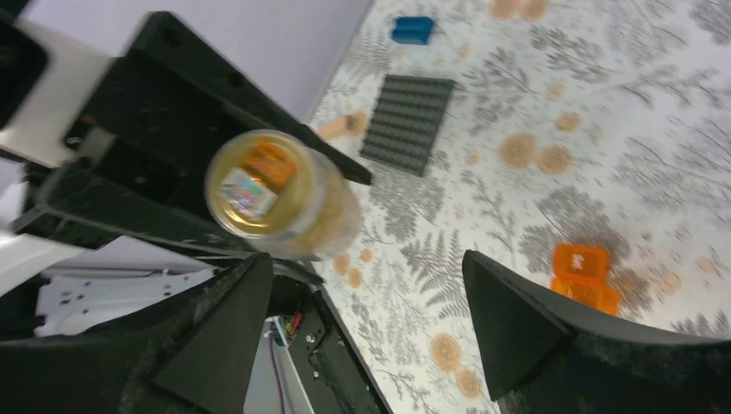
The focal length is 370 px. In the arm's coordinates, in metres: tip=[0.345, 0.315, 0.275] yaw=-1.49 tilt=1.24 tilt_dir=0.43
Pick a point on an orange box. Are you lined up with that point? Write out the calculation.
Orange box: pixel (579, 260)
Spot straight below the gripper: (574, 276)
Error right in the image ≈ 0.006 m
Error up in the image ≈ 0.013 m
Image right, in the arm's axes = (cos(yaw), sin(yaw)) = (cos(-1.49), sin(-1.49)) = (0.081, -0.997)
Image up, in the arm's axes = (-sin(yaw), cos(yaw)) = (0.997, 0.081)
Move = error right × image right + error up × image up = 0.006 × (0.081, -0.997) + 0.013 × (0.997, 0.081) = (0.013, -0.005) m
Target = tip + move = (0.345, 0.315) + (0.013, -0.005) = (0.358, 0.310) m
Distance to move = √(0.013² + (-0.005)²) = 0.014 m
Lined up (within 0.02 m)? 0.014 < 0.02, so yes
